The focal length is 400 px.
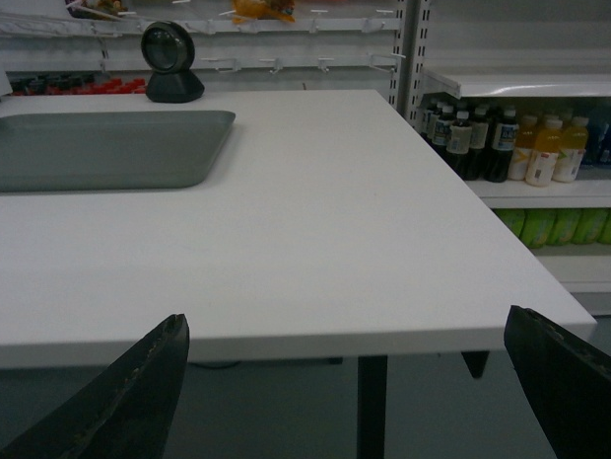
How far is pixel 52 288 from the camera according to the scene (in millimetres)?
261

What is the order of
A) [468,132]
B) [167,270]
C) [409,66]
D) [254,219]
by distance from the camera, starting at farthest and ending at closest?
1. [409,66]
2. [468,132]
3. [254,219]
4. [167,270]

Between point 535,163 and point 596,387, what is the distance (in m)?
1.225

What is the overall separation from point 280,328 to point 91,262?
0.159 m

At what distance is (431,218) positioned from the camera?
34.2cm

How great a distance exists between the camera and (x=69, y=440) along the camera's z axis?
0.061 metres

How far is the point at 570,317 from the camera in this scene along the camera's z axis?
0.233m

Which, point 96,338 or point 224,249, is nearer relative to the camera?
point 96,338

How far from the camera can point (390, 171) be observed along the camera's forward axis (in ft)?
1.448

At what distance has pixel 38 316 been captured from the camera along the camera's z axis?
0.238 m

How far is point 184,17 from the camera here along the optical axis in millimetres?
1184

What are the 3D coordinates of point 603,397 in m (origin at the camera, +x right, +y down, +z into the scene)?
(0.055, 0.031, 0.071)

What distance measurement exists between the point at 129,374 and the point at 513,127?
4.027 feet

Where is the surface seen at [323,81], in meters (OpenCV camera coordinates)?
(0.059, -0.482, 1.288)

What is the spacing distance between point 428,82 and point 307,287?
1.148m

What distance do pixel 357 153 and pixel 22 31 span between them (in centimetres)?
124.2

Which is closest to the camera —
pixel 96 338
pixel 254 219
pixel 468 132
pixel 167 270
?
pixel 96 338

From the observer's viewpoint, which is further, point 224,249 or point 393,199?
point 393,199

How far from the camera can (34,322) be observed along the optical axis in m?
0.233

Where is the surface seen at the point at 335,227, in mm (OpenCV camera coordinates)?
(25, -2, 328)

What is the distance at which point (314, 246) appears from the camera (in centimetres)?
30.3

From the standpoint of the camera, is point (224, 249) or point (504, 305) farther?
point (224, 249)

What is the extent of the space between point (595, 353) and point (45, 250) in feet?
1.125
